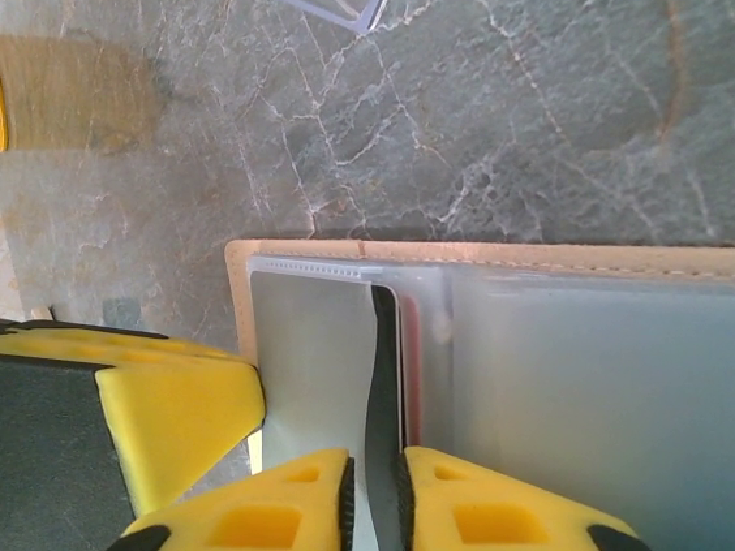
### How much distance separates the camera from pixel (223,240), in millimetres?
around 157 millimetres

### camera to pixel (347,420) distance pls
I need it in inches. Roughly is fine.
around 5 inches

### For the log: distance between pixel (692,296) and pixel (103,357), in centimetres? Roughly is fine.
around 12 centimetres

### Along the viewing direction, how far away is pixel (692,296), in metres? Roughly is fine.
around 0.06 metres

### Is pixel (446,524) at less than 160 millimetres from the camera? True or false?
true

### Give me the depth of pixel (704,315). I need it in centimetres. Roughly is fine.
around 6 centimetres

